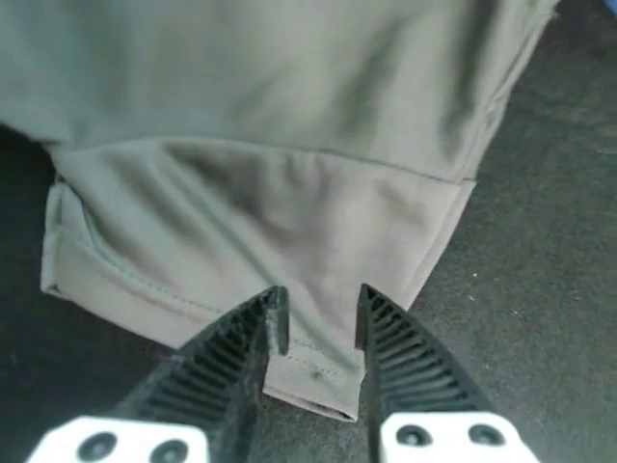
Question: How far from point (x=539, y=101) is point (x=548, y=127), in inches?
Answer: approx 0.4 in

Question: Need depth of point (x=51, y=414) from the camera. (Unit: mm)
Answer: The depth is 170 mm.

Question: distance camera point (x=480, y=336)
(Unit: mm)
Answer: Roughly 186 mm from the viewpoint.

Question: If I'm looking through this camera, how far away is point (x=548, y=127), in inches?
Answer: Depth: 7.0 in.

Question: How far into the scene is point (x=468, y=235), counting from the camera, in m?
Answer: Its depth is about 0.180 m.

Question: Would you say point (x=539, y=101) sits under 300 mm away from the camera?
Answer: Yes.

